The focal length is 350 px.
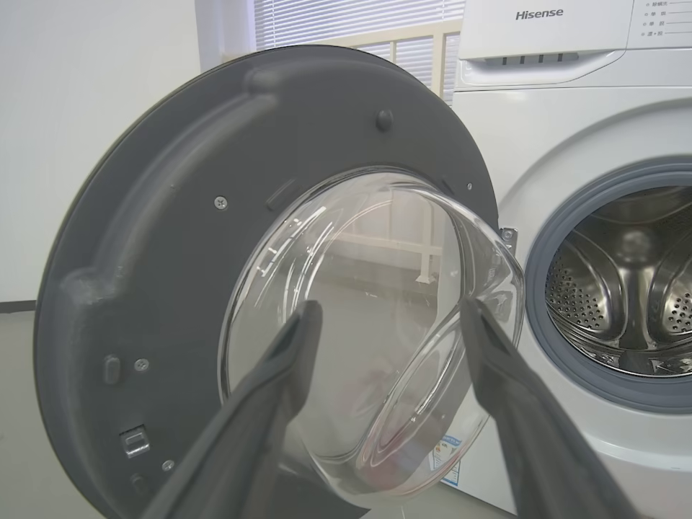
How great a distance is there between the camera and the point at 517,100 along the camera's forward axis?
41.6 centimetres

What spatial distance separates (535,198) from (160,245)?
44.2cm

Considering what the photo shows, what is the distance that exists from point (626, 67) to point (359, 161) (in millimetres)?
333

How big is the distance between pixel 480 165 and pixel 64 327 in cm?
37.1

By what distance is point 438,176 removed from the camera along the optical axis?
13.04 inches

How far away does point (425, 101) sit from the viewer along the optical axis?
11.53 inches

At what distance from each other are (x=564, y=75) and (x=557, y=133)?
0.222 ft

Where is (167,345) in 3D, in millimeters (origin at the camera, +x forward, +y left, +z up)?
(206, 97, -47)

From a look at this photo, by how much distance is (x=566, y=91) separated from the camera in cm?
38.1

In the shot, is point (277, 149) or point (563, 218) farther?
point (563, 218)

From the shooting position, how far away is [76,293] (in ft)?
0.60

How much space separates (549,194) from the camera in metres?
0.44

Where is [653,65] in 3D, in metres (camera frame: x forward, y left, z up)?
(0.320, -0.325, 0.207)

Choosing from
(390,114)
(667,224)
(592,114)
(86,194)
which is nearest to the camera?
(86,194)

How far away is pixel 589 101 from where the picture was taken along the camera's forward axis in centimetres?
37.1

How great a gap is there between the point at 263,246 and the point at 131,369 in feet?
0.31

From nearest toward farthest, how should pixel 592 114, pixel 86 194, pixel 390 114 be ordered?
pixel 86 194
pixel 390 114
pixel 592 114

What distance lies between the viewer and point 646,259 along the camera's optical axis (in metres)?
0.64

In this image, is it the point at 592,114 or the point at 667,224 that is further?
the point at 667,224

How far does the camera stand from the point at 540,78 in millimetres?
395

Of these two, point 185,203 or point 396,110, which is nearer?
point 185,203

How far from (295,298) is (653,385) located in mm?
527

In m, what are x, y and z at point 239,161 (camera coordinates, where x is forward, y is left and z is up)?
(0.211, 0.061, 0.057)
